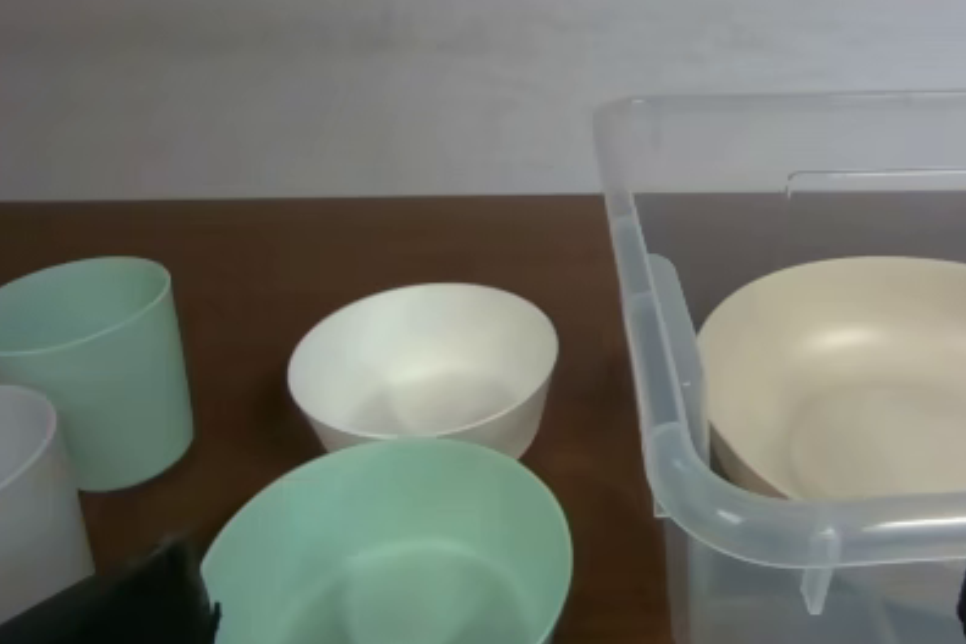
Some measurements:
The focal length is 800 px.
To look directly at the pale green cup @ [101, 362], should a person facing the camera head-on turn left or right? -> right
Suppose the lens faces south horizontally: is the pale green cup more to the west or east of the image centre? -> east
